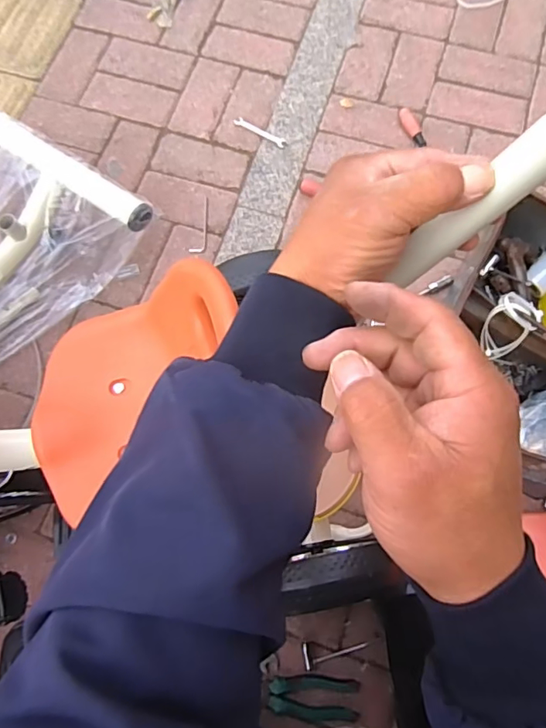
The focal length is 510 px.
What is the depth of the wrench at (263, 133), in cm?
106.8
